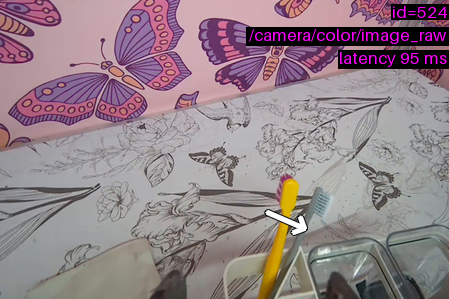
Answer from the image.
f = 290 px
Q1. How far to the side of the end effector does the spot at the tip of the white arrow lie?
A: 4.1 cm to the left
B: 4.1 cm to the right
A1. B: 4.1 cm to the right

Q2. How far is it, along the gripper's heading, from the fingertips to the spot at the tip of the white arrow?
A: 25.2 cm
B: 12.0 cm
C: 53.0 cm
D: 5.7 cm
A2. B: 12.0 cm

